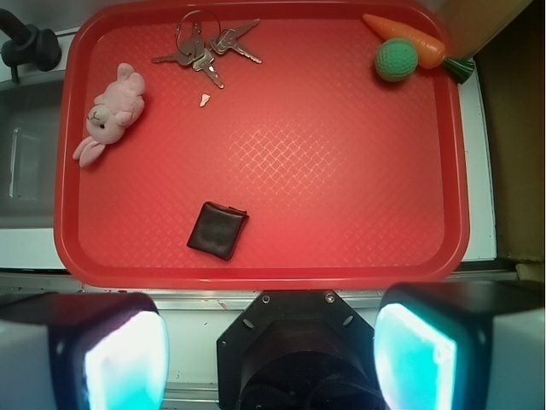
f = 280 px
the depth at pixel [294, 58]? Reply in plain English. 28.7 centimetres.
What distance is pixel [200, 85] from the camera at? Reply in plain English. Somewhere near 28.9 centimetres.
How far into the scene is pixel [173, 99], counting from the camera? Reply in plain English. Estimated at 28.9 centimetres.
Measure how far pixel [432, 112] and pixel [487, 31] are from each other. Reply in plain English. roughly 8.7 centimetres
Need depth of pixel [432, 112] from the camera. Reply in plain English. I'd estimate 28.0 centimetres.
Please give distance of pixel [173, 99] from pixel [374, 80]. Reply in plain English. Close to 20.9 centimetres.
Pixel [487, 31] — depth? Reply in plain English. About 22.5 centimetres from the camera.
